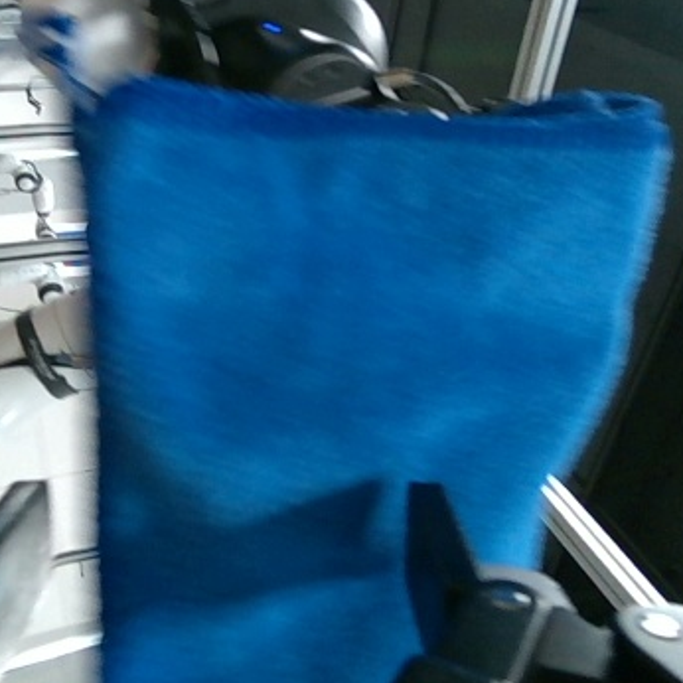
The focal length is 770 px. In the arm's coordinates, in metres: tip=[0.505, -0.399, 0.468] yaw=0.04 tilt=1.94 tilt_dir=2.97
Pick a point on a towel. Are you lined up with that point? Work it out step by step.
Towel: pixel (352, 306)
Where the gripper would land if it went straight down: (93, 575)
Gap right in the image ~ 0.018 m
Gap up in the image ~ -0.057 m (measured parallel to the ground, though from here the point appears above the landing spot)
Image right, in the arm's axes = (cos(yaw), sin(yaw)) = (cos(0.04), sin(0.04)) = (0.999, 0.040)
Image up, in the arm's axes = (-sin(yaw), cos(yaw)) = (-0.040, 0.999)
Move = gap right * image right + gap up * image up = 0.018 * (0.999, 0.040) + (-0.057) * (-0.040, 0.999) = (0.020, -0.056) m
Goal = tip + move = (0.505, -0.399) + (0.020, -0.056) = (0.525, -0.455) m
Length of the move = sqrt(0.020**2 + (-0.056)**2) = 0.059 m
Lined up (within 0.02 m)? 0.059 >= 0.02, so no
